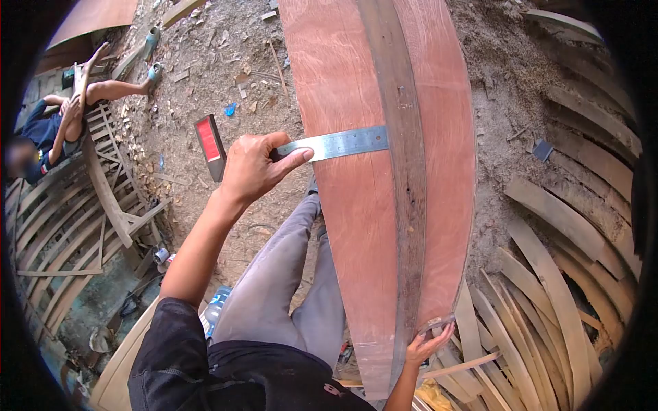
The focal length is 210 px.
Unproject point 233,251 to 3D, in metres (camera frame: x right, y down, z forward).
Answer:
(-0.706, 0.327, 1.459)

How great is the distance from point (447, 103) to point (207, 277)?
1.513 ft

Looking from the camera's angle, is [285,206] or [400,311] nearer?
[400,311]

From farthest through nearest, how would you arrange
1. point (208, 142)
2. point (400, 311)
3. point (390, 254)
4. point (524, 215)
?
1. point (524, 215)
2. point (400, 311)
3. point (390, 254)
4. point (208, 142)

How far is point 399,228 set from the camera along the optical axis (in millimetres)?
335

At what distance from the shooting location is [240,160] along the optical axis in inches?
10.46

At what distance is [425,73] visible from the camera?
0.776ft

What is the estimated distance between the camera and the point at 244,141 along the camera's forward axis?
26.4cm

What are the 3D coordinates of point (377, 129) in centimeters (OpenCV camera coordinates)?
(7.3, -11.2, 28.1)

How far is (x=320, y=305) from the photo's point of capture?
2.016 ft

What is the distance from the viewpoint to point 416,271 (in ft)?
1.19

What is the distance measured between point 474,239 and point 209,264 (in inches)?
58.18

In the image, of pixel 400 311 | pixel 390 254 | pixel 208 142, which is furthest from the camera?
pixel 400 311

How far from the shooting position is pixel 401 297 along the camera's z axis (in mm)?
395

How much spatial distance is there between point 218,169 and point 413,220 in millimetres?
339

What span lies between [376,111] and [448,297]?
1.408 feet

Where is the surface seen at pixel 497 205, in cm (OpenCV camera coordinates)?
(113.6, -1.6, 106.0)

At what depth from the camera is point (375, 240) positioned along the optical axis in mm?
359

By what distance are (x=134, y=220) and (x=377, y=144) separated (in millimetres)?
1566

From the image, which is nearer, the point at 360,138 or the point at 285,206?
the point at 360,138

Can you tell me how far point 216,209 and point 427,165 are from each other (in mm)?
323

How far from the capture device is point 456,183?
301 mm

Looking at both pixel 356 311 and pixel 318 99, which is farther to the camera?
pixel 356 311
